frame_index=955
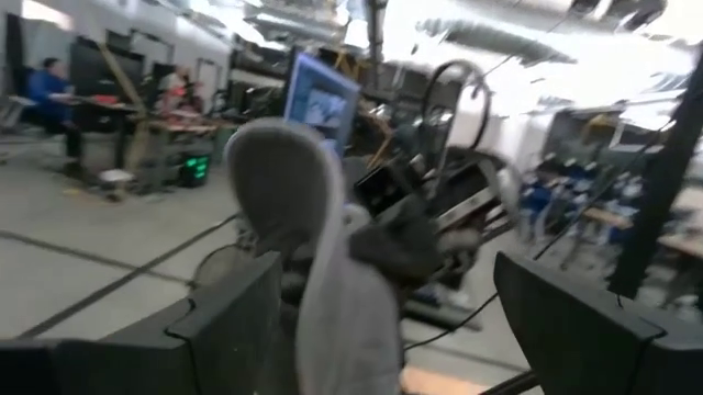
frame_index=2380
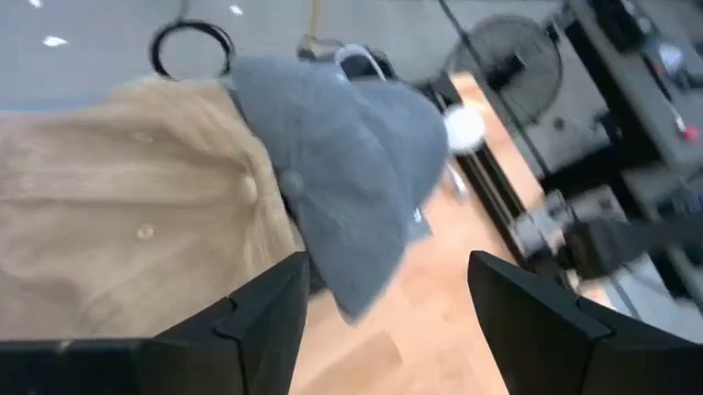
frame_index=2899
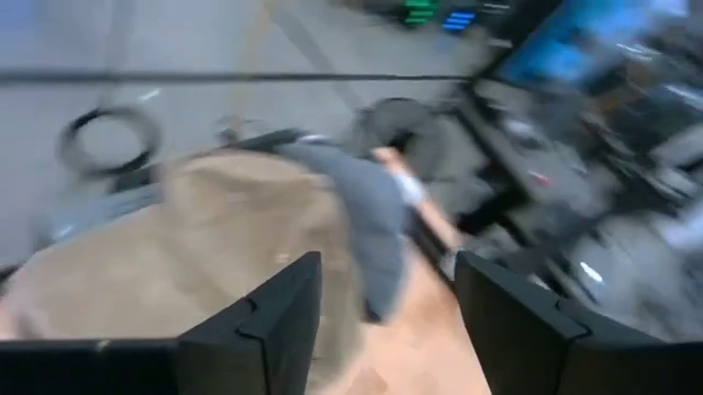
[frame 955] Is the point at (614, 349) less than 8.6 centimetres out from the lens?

yep

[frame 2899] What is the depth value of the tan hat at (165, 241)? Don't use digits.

twenty-five centimetres

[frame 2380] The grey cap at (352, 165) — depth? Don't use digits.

twenty-three centimetres

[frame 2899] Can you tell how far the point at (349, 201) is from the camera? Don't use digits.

thirty-two centimetres

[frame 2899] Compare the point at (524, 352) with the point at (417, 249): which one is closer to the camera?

the point at (524, 352)

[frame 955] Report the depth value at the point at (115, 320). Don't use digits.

two hundred five centimetres

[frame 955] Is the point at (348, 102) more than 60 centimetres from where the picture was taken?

yep

